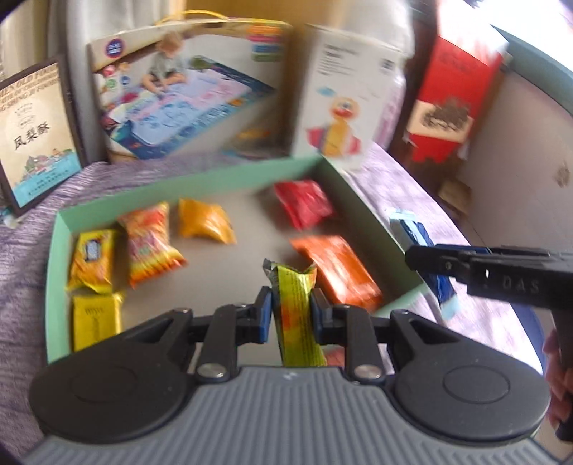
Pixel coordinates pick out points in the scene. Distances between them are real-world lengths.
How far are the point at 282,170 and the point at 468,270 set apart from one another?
0.948 ft

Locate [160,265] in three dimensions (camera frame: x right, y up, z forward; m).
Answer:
(-0.133, -0.037, 0.251)

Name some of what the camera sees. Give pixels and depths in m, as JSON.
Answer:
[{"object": "yellow-green snack bar", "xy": [295, 315], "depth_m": 0.134}, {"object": "yellow-orange pouch", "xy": [204, 222], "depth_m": 0.302}, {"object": "red packet", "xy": [304, 202], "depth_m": 0.349}, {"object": "orange packet", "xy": [337, 268], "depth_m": 0.290}, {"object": "green box", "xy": [201, 179], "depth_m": 0.315}]

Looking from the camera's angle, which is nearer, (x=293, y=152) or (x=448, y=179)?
(x=293, y=152)

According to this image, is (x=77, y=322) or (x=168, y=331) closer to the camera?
(x=168, y=331)

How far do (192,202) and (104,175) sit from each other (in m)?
0.207

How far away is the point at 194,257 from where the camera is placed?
0.295 metres

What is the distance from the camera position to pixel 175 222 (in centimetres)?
31.6

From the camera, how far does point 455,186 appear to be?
1.044 metres

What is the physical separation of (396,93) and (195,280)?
59.1 cm

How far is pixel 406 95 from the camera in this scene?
71.2 cm

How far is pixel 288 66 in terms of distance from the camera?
0.373 metres

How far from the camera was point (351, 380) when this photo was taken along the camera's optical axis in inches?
2.31

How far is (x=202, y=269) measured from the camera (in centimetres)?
28.7

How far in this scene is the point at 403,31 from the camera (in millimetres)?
470

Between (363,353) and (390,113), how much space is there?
648 mm

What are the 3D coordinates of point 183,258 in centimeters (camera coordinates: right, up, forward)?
(-11.1, -3.0, 26.6)

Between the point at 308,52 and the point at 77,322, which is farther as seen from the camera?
the point at 308,52
